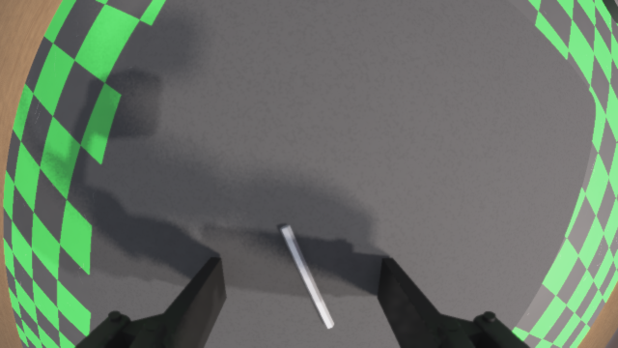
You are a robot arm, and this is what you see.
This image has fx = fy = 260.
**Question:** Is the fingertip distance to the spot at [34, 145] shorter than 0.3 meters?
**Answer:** Yes

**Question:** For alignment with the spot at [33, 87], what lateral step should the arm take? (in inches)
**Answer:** Left by 8 inches

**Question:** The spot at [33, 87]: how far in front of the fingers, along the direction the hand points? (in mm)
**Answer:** Roughly 5 millimeters

